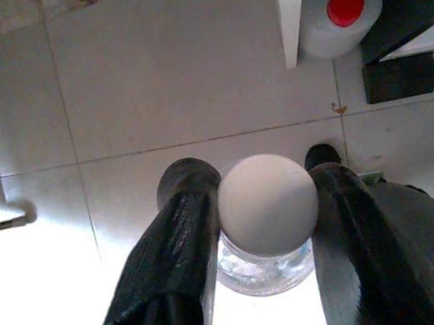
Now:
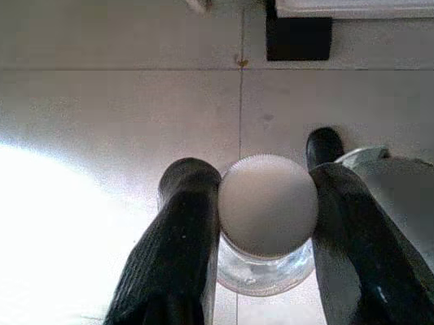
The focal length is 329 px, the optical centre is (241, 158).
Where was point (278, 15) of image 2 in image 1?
[380, 61]
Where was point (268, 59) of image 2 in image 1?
[368, 102]
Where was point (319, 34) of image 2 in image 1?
[422, 69]
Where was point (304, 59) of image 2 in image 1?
[407, 96]
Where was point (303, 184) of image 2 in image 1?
moved
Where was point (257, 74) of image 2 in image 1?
[358, 118]
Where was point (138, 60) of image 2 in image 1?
[232, 126]
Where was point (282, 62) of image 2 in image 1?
[384, 102]
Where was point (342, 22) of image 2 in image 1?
out of view
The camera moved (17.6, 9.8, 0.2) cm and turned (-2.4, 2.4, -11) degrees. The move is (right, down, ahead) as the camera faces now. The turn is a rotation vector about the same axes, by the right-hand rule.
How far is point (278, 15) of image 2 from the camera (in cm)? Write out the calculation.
Same point in image 1: (380, 61)
Lens distortion: small
Without the rotation = (380, 61) rotated by (2.4, -2.4, 11) degrees = (383, 75)
Parallax in x = 383 - 278 = 105 px
Pixels from centre = 383 - 241 = 142 px
Depth = (focal length · move right - pixels from centre · move ahead) / parallax = (329 · 17.6 - 142 · 0.2) / 105 = (5790.4 - 28.4) / 105 = 5762 / 105 = 54.9 cm
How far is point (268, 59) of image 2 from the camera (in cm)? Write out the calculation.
Same point in image 1: (368, 102)
Lens distortion: small
Without the rotation = (368, 102) rotated by (2.4, -2.4, 11) degrees = (363, 113)
Parallax in x = 363 - 268 = 95 px
Pixels from centre = 363 - 241 = 122 px
Depth = (focal length · move right - pixels from centre · move ahead) / parallax = (329 · 17.6 - 122 · 0.2) / 95 = (5790.4 - 24.4) / 95 = 5766 / 95 = 60.7 cm
